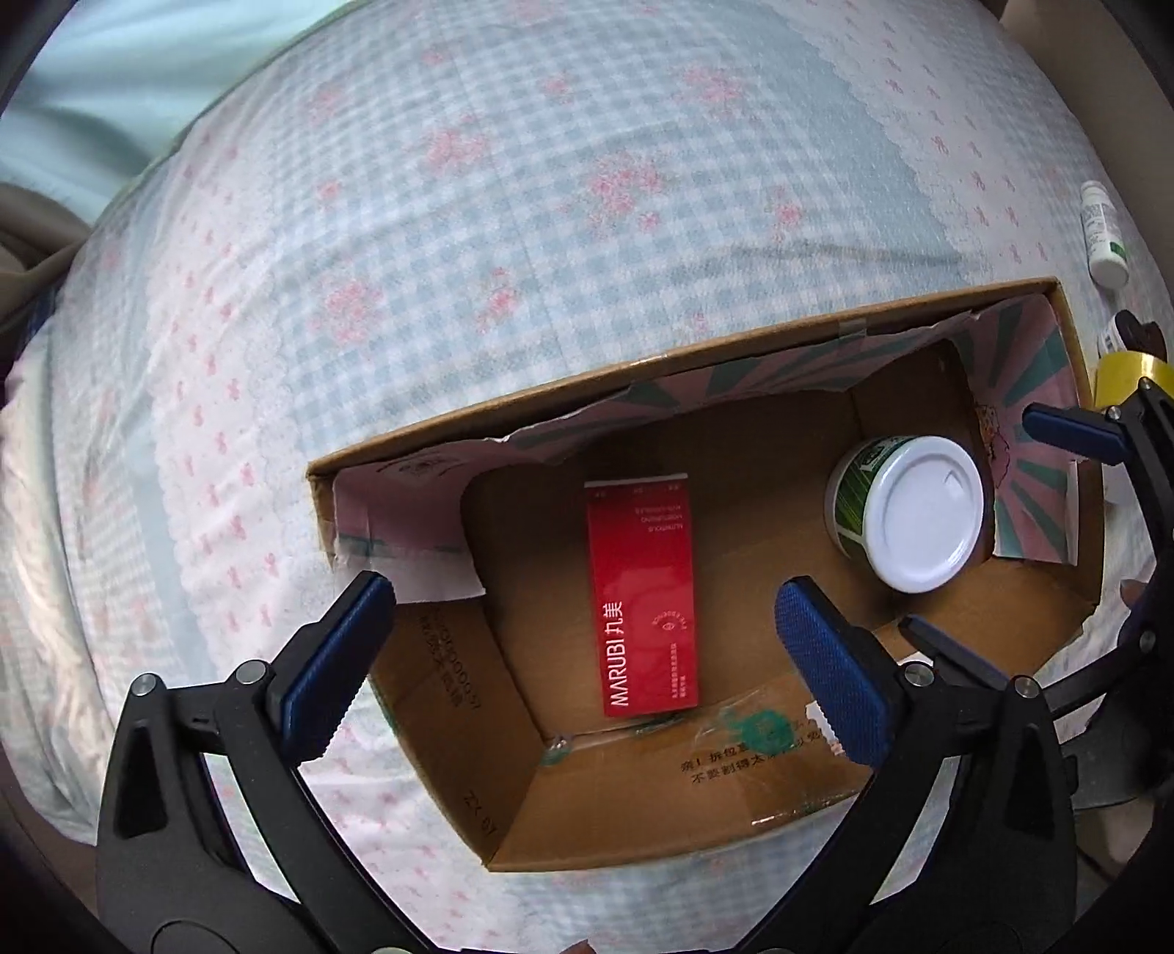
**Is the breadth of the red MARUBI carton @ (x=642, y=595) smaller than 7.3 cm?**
yes

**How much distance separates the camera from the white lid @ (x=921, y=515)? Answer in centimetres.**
The camera is 15.5 cm from the white lid @ (x=921, y=515).

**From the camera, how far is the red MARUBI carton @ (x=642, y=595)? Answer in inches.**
It's about 6.8 in away.

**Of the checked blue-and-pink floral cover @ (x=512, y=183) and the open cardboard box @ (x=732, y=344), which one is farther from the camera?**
the checked blue-and-pink floral cover

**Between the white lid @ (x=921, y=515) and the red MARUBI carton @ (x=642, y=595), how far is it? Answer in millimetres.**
It's about 126 mm.

